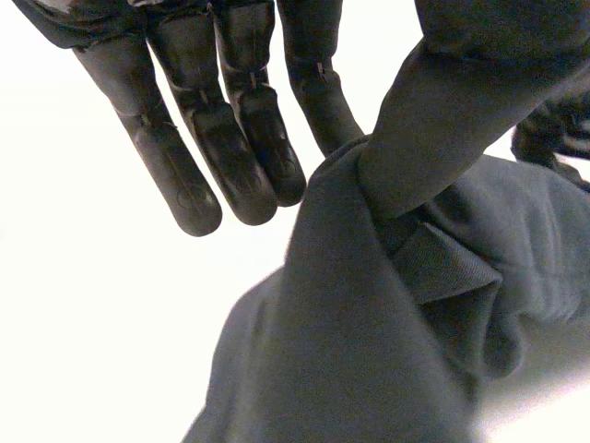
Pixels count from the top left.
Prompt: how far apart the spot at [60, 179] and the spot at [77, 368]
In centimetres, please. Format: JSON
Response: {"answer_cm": 28}

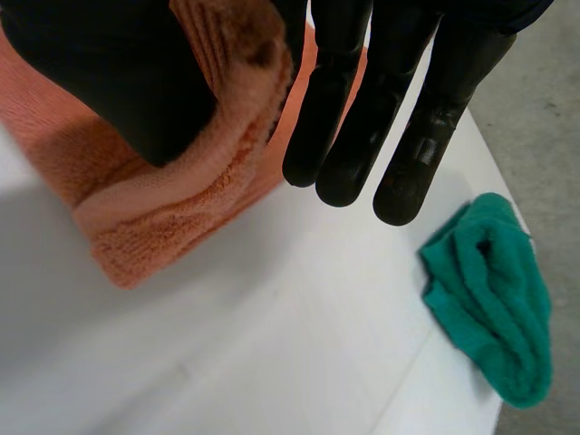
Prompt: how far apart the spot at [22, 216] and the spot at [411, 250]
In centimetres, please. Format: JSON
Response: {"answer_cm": 31}

